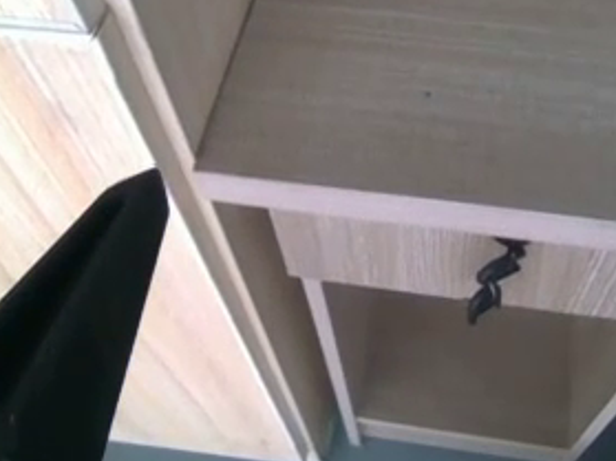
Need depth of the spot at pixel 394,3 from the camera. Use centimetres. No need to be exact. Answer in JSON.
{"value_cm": 44}
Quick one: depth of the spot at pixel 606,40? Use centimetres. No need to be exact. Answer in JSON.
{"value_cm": 41}
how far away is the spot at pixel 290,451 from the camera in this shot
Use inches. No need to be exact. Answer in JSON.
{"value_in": 34}
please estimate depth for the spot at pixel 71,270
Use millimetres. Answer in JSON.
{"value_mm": 105}
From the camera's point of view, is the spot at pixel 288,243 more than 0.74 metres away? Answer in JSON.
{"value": false}
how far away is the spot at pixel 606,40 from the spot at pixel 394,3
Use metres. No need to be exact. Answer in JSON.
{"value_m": 0.13}
